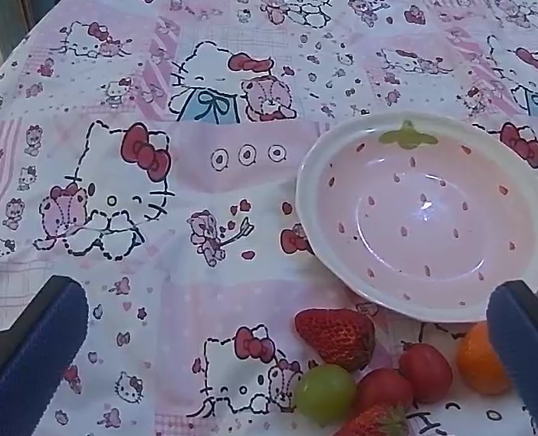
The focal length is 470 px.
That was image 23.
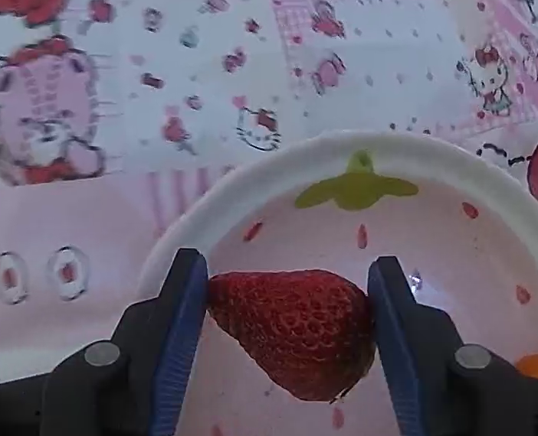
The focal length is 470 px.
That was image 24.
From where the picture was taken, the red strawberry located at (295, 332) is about 0.11 metres away.
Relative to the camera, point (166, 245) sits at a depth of 0.15 metres.
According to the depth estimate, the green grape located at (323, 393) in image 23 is 0.23 metres from the camera.
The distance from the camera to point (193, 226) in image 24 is 0.16 metres.
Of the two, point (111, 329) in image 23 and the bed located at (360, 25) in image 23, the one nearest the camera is point (111, 329) in image 23.
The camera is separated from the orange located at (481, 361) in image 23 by 0.24 metres.
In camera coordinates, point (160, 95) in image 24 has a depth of 0.18 metres.
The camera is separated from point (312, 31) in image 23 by 0.49 metres.
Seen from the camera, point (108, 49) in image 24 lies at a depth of 0.17 metres.
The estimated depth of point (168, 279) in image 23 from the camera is 0.29 metres.
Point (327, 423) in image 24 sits 0.17 metres from the camera.
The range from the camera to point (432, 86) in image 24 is 0.20 metres.
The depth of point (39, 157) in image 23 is 0.34 metres.
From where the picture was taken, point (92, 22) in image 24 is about 0.17 metres away.
